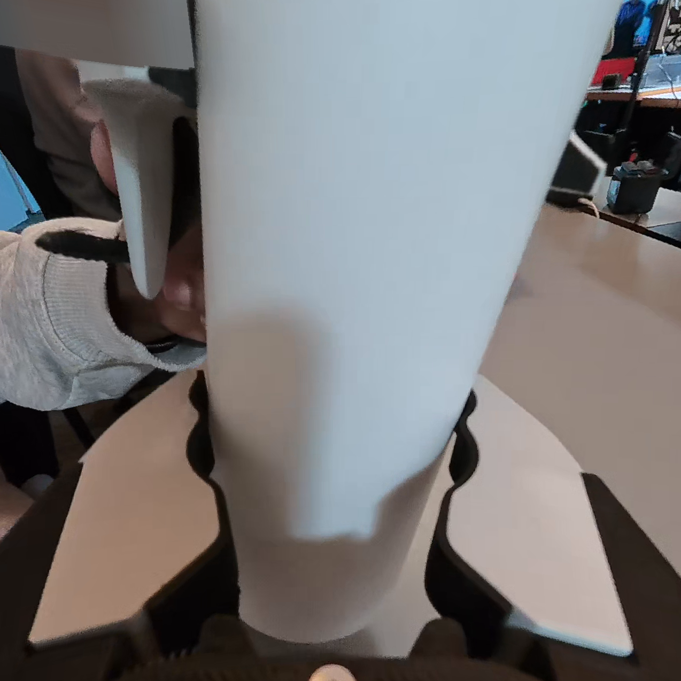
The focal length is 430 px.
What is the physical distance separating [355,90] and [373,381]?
48mm

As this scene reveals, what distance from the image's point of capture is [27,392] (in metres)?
0.280

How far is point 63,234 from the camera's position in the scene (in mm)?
127

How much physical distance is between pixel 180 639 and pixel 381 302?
0.065 metres

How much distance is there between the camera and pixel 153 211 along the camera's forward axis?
108 mm

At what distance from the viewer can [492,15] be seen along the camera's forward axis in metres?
0.061

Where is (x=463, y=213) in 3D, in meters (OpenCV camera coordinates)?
(0.020, -0.020, 0.074)

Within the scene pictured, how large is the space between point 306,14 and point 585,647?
9.3 centimetres

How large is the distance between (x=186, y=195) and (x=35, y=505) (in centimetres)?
8.9

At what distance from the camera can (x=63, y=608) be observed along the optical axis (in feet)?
0.188

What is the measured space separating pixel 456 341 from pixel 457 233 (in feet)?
0.073

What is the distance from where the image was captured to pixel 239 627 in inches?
2.17

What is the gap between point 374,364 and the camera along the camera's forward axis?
0.084 meters

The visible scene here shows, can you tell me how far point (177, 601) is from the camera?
6.1 cm

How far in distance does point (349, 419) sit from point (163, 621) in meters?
0.049

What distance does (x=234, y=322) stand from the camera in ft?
0.291

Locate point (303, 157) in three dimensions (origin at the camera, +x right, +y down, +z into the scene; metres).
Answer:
(-0.006, -0.027, 0.070)

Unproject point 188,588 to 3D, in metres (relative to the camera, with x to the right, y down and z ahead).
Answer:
(-0.024, 0.039, 0.062)
